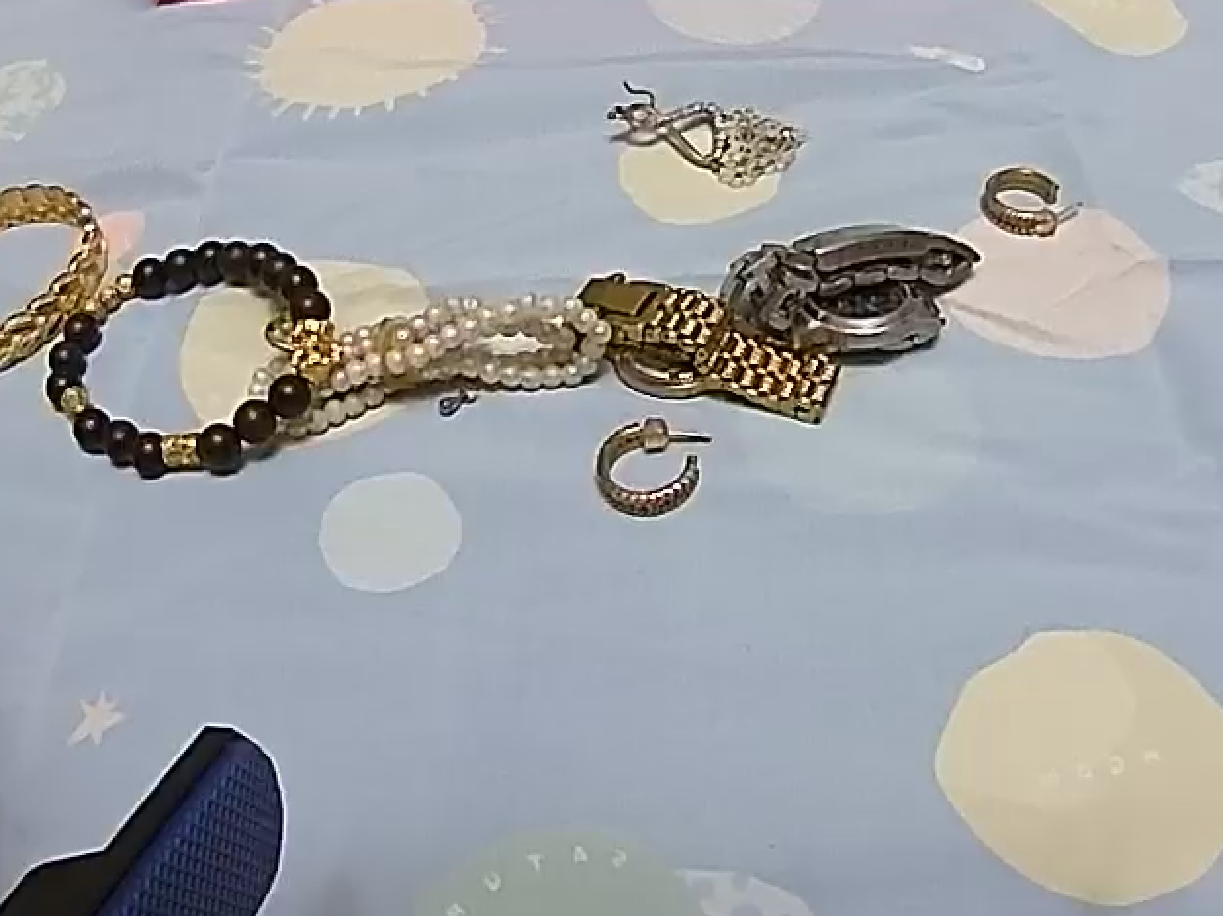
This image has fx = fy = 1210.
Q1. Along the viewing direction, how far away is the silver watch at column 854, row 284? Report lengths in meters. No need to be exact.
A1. 0.23 m

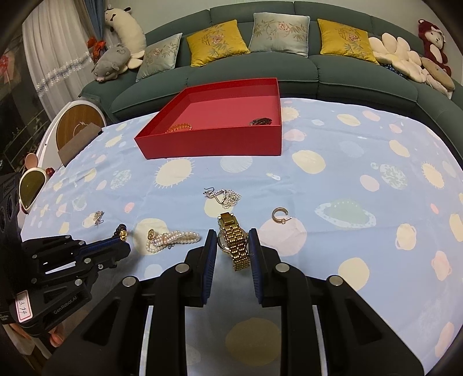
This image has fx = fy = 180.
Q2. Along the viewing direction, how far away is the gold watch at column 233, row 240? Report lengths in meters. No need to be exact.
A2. 0.12 m

